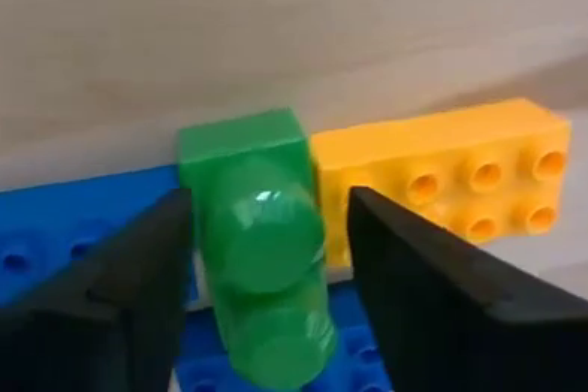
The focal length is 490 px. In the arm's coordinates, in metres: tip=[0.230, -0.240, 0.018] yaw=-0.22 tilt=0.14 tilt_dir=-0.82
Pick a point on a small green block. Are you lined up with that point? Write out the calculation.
Small green block: pixel (258, 246)
Going straight down, the gripper lands at: (275, 211)
Offset right in the image ≈ -0.007 m
Offset up in the image ≈ 0.002 m
Image right, in the arm's axes = (cos(yaw), sin(yaw)) = (cos(-0.22), sin(-0.22)) = (0.976, -0.218)
Image up, in the arm's axes = (-sin(yaw), cos(yaw)) = (0.218, 0.976)
Move = offset right · image right + offset up · image up = -0.007 · (0.976, -0.218) + 0.002 · (0.218, 0.976) = (-0.006, 0.003) m
Goal = tip + move = (0.230, -0.240) + (-0.006, 0.003) = (0.224, -0.237) m
Length of the move = √((-0.006)² + 0.003²) = 0.007 m
Lined up (within 0.02 m)? 0.007 < 0.02, so yes
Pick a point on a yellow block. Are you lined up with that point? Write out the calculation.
Yellow block: pixel (452, 174)
Going straight down, the gripper lands at: (275, 211)
Offset right in the image ≈ 0.044 m
Offset up in the image ≈ 0.004 m
Image right, in the arm's axes = (cos(yaw), sin(yaw)) = (cos(-0.22), sin(-0.22)) = (0.976, -0.218)
Image up, in the arm's axes = (-sin(yaw), cos(yaw)) = (0.218, 0.976)
Move = offset right · image right + offset up · image up = 0.044 · (0.976, -0.218) + 0.004 · (0.218, 0.976) = (0.044, -0.006) m
Goal = tip + move = (0.230, -0.240) + (0.044, -0.006) = (0.274, -0.246) m
Length of the move = √(0.044² + (-0.006)²) = 0.044 m
Lined up (within 0.02 m)? 0.044 ≥ 0.02, so no
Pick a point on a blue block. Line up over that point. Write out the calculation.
Blue block: pixel (35, 246)
Going straight down, the gripper lands at: (275, 211)
Offset right in the image ≈ -0.055 m
Offset up in the image ≈ -0.007 m
Image right, in the arm's axes = (cos(yaw), sin(yaw)) = (cos(-0.22), sin(-0.22)) = (0.976, -0.218)
Image up, in the arm's axes = (-sin(yaw), cos(yaw)) = (0.218, 0.976)
Move = offset right · image right + offset up · image up = -0.055 · (0.976, -0.218) + (-0.007) · (0.218, 0.976) = (-0.055, 0.005) m
Goal = tip + move = (0.230, -0.240) + (-0.055, 0.005) = (0.175, -0.235) m
Length of the move = √((-0.055)² + 0.005²) = 0.055 m
Lined up before moving (within 0.02 m)? 0.055 ≥ 0.02, so no
